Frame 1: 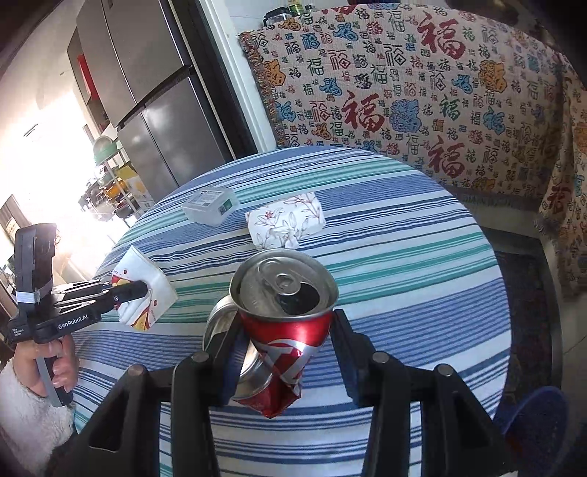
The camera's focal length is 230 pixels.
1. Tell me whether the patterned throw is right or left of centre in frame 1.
right
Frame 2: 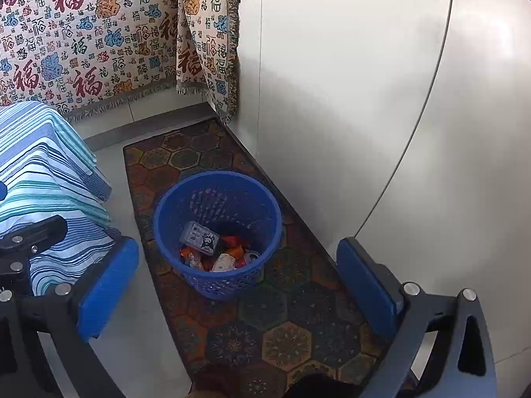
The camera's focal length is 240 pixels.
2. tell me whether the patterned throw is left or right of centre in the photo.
left
